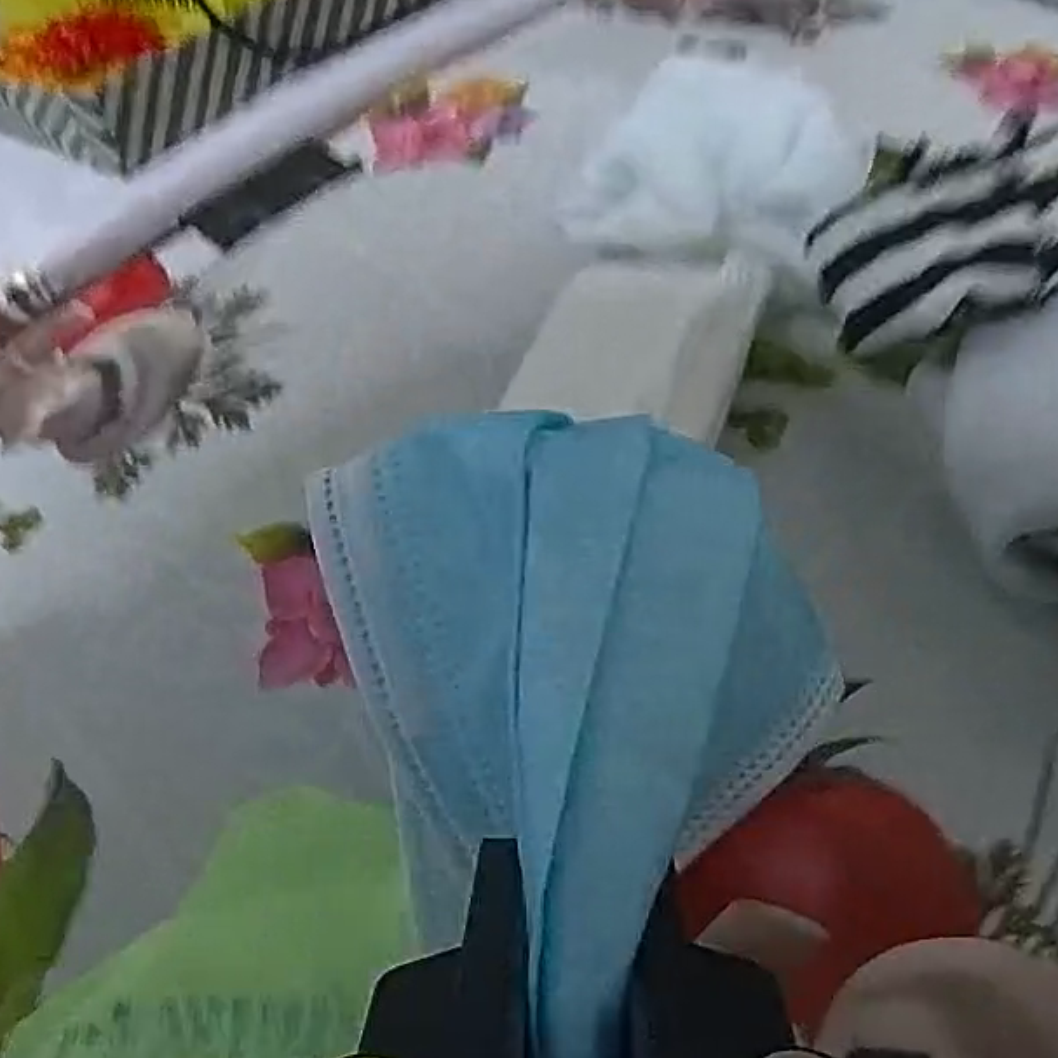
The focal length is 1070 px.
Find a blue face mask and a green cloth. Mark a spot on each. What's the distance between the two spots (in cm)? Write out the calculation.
Blue face mask: at (590, 656), depth ≈ 10.0 cm
Green cloth: at (262, 940), depth ≈ 14.1 cm
Gap in the image plane ≈ 6.1 cm
Depth gap = 14.1 - 10.0 = 4.1 cm
Total distance = √(gap in the image plane² + depth gap²) = √(6.1² + 4.1²) = 7.3 cm
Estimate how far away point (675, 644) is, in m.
0.101
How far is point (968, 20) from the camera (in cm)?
30.9
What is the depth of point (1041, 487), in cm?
14.6
